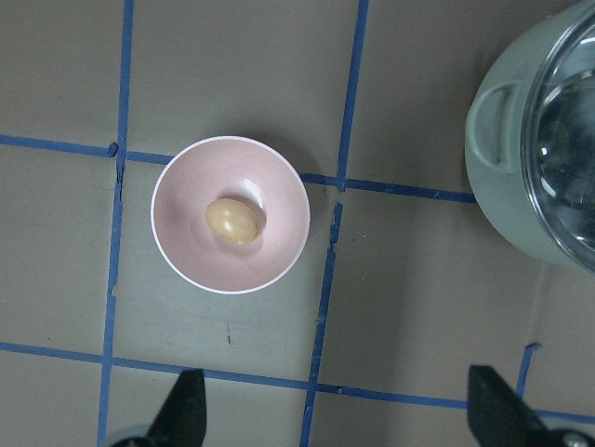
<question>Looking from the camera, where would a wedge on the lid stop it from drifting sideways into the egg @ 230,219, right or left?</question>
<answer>left</answer>
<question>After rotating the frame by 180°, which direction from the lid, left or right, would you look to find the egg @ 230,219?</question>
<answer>right</answer>
